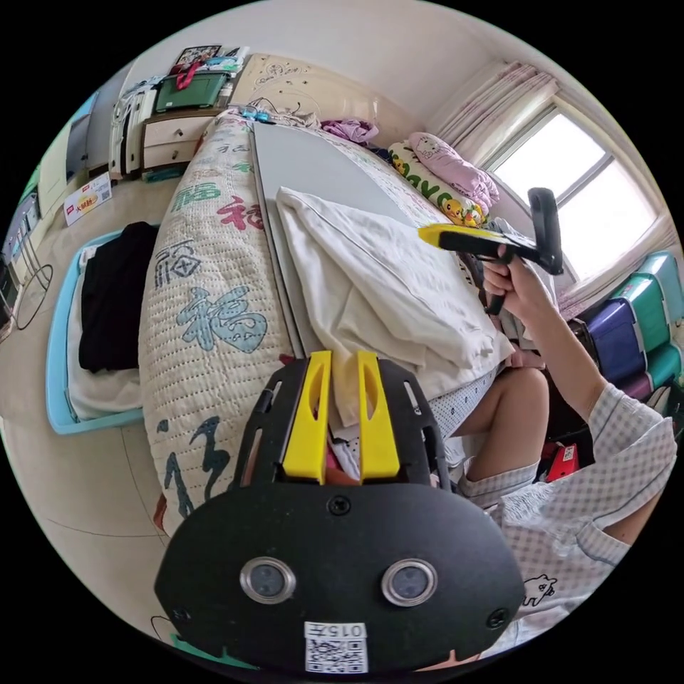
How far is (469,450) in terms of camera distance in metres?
0.96

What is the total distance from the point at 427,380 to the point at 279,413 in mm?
201

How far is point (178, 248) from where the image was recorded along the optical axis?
0.589 feet

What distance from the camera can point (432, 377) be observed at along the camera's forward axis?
236 millimetres

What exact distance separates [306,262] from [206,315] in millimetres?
127

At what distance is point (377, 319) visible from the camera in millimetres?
227

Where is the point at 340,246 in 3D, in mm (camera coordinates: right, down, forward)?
(-5, -136, 250)

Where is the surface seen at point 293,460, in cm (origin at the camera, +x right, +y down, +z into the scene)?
(-1.8, 4.0, 6.3)

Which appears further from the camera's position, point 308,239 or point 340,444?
point 308,239

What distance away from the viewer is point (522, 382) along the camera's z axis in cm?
38.6

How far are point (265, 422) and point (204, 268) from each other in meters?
0.21

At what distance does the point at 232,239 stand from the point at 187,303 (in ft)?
0.37

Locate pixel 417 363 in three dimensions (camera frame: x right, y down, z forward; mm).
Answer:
(86, 19, 225)

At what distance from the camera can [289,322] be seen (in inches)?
7.82

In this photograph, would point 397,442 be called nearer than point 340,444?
Yes

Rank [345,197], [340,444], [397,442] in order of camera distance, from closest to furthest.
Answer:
[397,442] → [340,444] → [345,197]

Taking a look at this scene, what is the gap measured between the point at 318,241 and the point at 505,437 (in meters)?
0.58

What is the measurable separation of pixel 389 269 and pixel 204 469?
1.019 feet

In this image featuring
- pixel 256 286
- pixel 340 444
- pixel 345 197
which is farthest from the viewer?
pixel 345 197

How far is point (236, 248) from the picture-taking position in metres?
0.21

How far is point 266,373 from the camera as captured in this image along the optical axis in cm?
16.7

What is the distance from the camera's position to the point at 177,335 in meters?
0.15

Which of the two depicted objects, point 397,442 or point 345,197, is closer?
point 397,442
